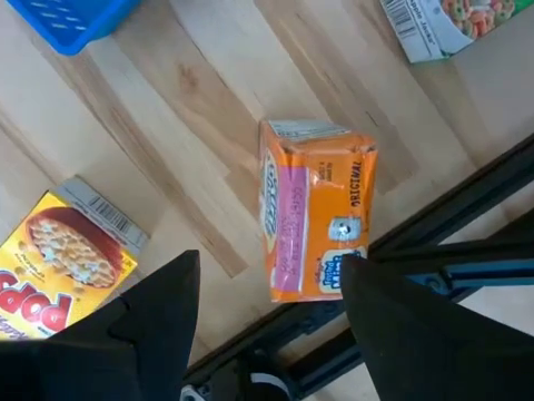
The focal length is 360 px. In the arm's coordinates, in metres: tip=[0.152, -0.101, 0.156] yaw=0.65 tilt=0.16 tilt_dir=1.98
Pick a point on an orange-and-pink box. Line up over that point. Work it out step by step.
Orange-and-pink box: pixel (312, 212)
Going straight down, the gripper lands at: (245, 187)
Gap right in the picture ≈ 0.020 m
Gap up in the picture ≈ 0.010 m, after correcting for the viewing angle (in raw pixels, the point is below the landing spot)
Picture right, in the arm's axes = (cos(yaw), sin(yaw)) = (cos(0.65), sin(0.65)) = (0.796, 0.605)
Picture up, in the arm's axes = (-sin(yaw), cos(yaw)) = (-0.605, 0.796)
Move = gap right · picture right + gap up · picture up = 0.020 · (0.796, 0.605) + 0.010 · (-0.605, 0.796) = (0.010, 0.020) m
Goal = tip + move = (0.152, -0.101) + (0.010, 0.020) = (0.162, -0.081) m
Distance to move = √(0.010² + 0.020²) = 0.022 m
Lined up before moving (within 0.02 m)? 0.022 ≥ 0.02, so no
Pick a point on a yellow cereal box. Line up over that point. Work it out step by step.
Yellow cereal box: pixel (47, 273)
Going straight down, the gripper lands at: (245, 187)
Gap right in the picture ≈ -0.131 m
Gap up in the picture ≈ -0.049 m
Picture right, in the arm's axes = (cos(yaw), sin(yaw)) = (cos(0.65), sin(0.65)) = (0.796, 0.605)
Picture up, in the arm's axes = (-sin(yaw), cos(yaw)) = (-0.605, 0.796)
Move = gap right · picture right + gap up · picture up = -0.131 · (0.796, 0.605) + (-0.049) · (-0.605, 0.796) = (-0.075, -0.118) m
Goal = tip + move = (0.152, -0.101) + (-0.075, -0.118) = (0.077, -0.219) m
Distance to move = √((-0.075)² + (-0.118)²) = 0.140 m
Lined up before moving (within 0.02 m)? 0.140 ≥ 0.02, so no
